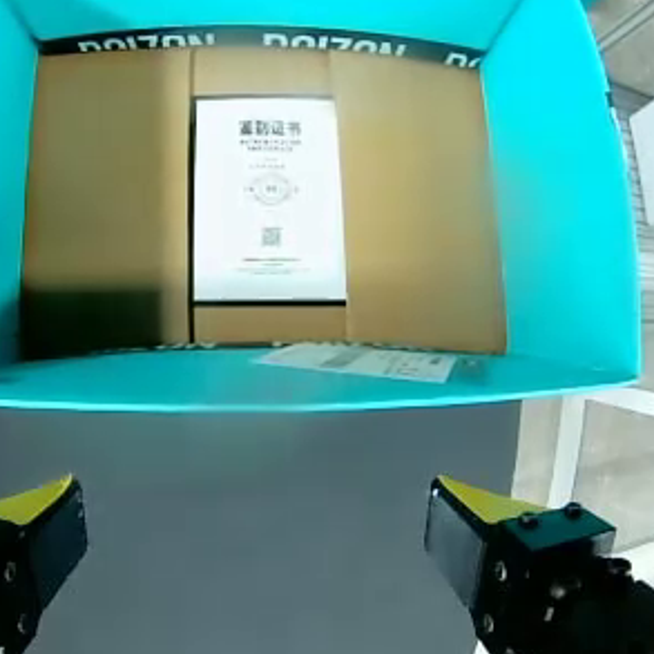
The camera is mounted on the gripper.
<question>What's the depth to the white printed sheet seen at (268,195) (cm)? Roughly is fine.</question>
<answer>The white printed sheet seen at (268,195) appears at a camera distance of 35cm.</answer>
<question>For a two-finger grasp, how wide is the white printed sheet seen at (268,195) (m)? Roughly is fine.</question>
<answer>The real-world width of the white printed sheet seen at (268,195) is close to 0.11m.</answer>
